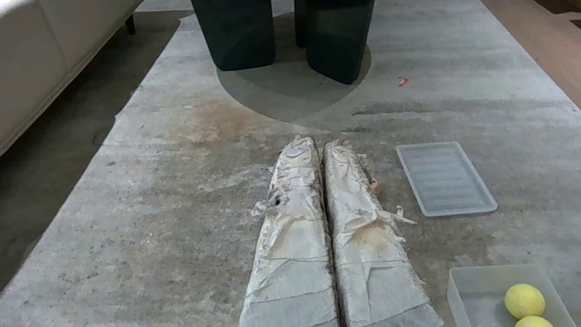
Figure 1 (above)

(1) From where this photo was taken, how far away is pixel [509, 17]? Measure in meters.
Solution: 1.88
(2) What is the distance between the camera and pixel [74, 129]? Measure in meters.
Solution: 1.33
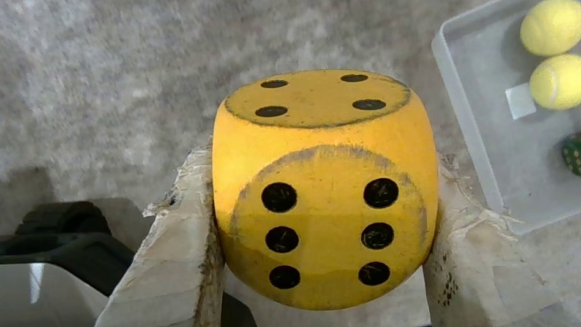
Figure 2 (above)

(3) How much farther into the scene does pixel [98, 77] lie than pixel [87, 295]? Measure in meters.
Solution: 0.23
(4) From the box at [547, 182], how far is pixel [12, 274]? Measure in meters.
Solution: 0.63
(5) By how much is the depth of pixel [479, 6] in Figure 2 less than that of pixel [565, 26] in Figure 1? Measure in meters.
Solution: 1.28
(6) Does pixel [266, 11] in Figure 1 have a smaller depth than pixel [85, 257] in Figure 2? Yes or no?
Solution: No
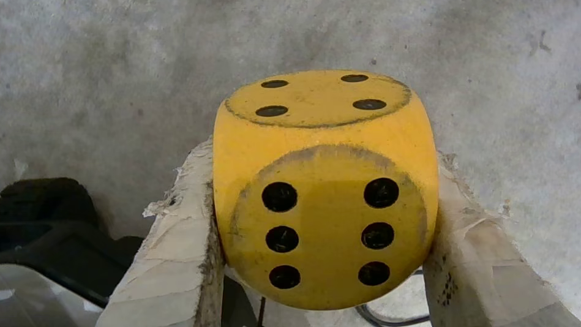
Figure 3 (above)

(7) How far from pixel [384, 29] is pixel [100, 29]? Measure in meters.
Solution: 0.35
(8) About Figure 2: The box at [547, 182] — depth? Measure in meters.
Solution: 0.53
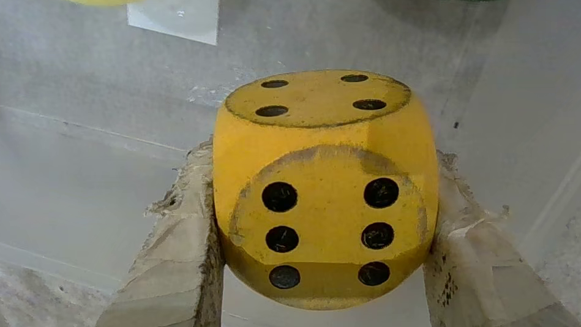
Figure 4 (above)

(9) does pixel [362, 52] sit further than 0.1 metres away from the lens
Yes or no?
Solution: Yes
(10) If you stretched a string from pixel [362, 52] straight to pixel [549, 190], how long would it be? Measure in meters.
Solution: 0.10
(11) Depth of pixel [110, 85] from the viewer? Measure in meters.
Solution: 0.20
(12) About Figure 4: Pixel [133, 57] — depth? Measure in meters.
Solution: 0.19
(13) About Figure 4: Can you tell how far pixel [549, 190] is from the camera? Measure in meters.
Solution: 0.17
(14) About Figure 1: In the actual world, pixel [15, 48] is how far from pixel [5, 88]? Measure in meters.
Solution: 0.12
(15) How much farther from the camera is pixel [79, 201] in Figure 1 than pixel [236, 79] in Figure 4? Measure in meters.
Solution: 0.88
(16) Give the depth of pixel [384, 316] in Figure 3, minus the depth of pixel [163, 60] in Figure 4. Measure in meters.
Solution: 0.43
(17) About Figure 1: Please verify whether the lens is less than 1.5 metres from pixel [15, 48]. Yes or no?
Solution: Yes
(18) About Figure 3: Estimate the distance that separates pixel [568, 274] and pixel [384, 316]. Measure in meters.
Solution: 0.27
